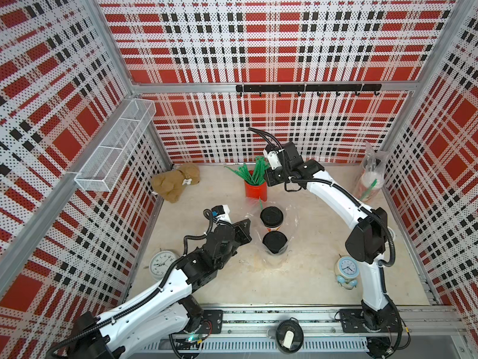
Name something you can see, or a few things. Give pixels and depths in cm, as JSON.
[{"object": "brown teddy bear", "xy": [190, 173], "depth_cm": 105.3}]
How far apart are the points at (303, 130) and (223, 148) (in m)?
0.441
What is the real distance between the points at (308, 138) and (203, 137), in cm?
55.6
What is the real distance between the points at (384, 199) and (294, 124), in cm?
58.0
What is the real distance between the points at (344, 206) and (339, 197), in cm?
2.8
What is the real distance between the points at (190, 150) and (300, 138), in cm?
60.6
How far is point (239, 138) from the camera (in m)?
1.158
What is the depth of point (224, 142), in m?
1.175
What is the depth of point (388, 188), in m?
1.176
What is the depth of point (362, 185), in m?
0.927
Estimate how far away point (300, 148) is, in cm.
122.4
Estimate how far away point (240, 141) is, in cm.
117.4
